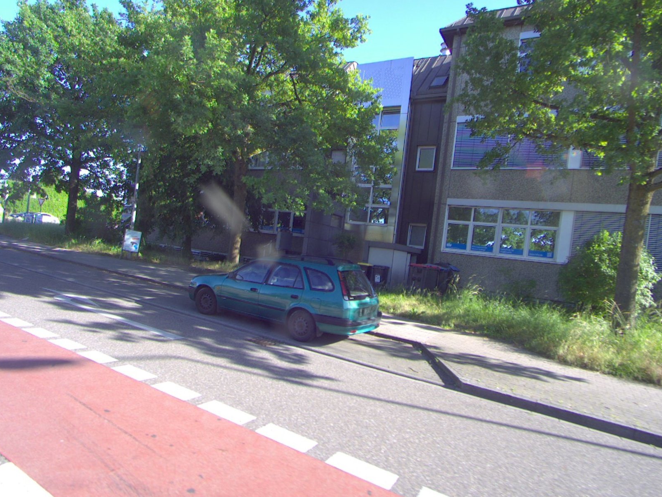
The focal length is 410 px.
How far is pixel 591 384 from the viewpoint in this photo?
257 inches

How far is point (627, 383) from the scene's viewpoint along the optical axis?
6930mm

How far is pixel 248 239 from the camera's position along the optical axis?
25.4 metres

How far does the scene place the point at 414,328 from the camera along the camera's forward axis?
9549mm

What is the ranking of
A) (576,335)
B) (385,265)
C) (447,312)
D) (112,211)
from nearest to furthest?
1. (576,335)
2. (447,312)
3. (385,265)
4. (112,211)

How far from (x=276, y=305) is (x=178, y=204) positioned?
526 inches

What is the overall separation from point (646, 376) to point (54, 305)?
10.8 metres

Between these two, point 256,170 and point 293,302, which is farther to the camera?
point 256,170

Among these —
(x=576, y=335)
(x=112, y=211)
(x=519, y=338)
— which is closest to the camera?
(x=576, y=335)

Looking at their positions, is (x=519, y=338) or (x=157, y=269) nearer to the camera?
(x=519, y=338)

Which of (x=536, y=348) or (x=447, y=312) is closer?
(x=536, y=348)

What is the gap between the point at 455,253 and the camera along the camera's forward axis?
63.1 ft

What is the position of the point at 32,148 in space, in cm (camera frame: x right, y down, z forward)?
(-1486, -481, 1993)

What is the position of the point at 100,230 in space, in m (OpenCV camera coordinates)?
(-13.15, -1.02, 22.86)

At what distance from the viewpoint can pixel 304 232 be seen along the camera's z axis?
23582 mm

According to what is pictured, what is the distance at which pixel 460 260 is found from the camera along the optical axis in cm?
1908

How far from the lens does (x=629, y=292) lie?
9.42 metres

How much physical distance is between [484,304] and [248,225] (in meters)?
13.2

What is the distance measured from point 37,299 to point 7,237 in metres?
18.1

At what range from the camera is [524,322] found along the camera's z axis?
952 cm

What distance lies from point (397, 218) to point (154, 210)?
11.9 metres

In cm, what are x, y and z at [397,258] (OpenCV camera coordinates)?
(281, 42, 1745)

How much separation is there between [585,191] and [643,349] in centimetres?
1051
